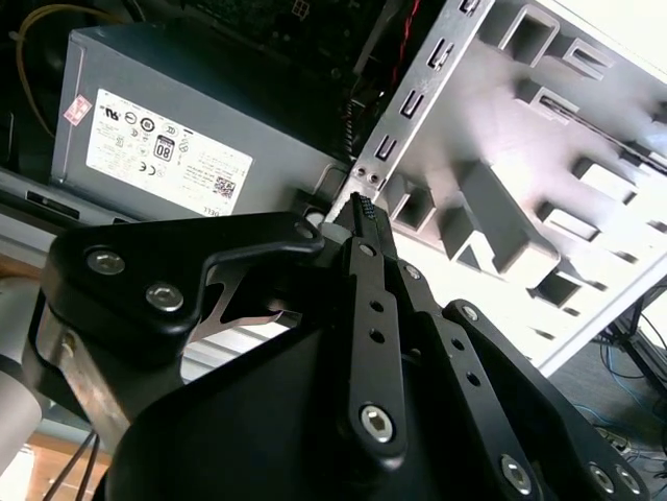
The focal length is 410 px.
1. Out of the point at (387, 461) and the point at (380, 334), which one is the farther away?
point at (380, 334)
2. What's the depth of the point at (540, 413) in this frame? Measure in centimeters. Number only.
9.2
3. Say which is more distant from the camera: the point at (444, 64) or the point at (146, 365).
point at (444, 64)
